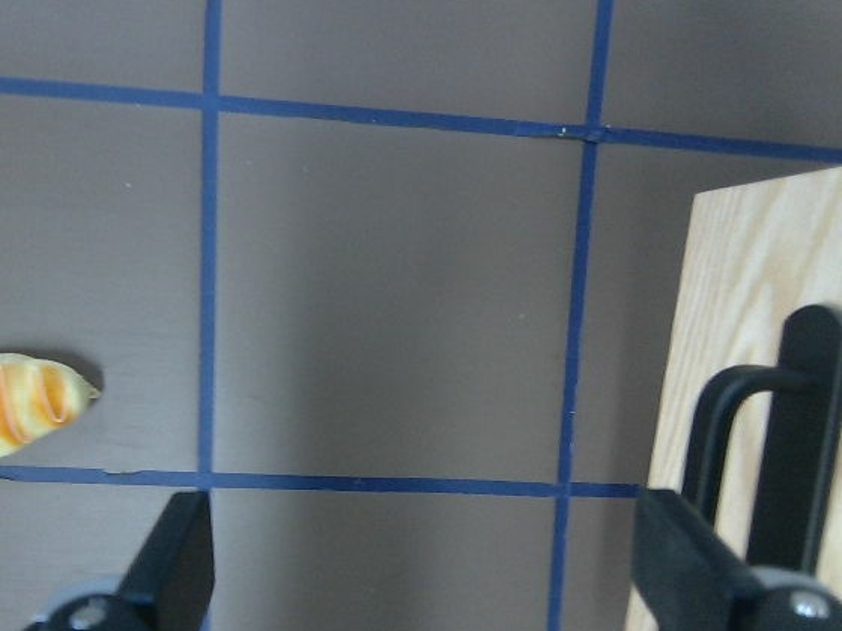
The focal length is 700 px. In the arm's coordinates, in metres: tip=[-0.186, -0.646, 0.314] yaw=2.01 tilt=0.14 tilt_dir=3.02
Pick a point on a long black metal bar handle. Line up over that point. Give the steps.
Long black metal bar handle: pixel (803, 382)
Going straight down, the gripper lands at: (368, 354)
Offset right in the image ~ 0.145 m
Offset up in the image ~ 0.012 m, ignoring height (the point only appears below the landing spot because of the viewpoint)
Image right, in the arm's axes = (cos(yaw), sin(yaw)) = (cos(2.01), sin(2.01)) = (-0.425, 0.905)
Image up, in the arm's axes = (-sin(yaw), cos(yaw)) = (-0.905, -0.425)
Move = offset right * image right + offset up * image up = 0.145 * (-0.425, 0.905) + 0.012 * (-0.905, -0.425) = (-0.072, 0.126) m
Goal = tip + move = (-0.186, -0.646) + (-0.072, 0.126) = (-0.258, -0.520) m
Distance to move = sqrt((-0.072)**2 + 0.126**2) = 0.145 m
Lined up before the move (within 0.02 m)? 0.145 >= 0.02, so no
